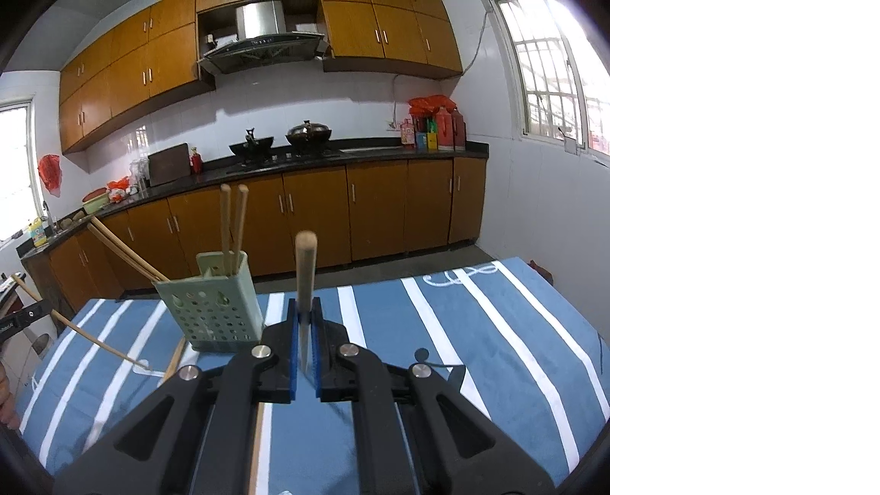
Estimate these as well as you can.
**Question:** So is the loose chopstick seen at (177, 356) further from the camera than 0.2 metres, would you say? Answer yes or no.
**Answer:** Yes.

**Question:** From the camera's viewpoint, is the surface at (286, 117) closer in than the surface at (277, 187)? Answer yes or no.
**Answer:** No.

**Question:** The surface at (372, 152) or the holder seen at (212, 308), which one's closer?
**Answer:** The holder seen at (212, 308).

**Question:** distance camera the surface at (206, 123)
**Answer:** 1.60 metres.

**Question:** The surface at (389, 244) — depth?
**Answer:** 1.56 metres.

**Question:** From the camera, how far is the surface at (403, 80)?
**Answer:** 1.52 metres.

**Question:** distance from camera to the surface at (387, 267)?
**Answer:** 1.57 metres.

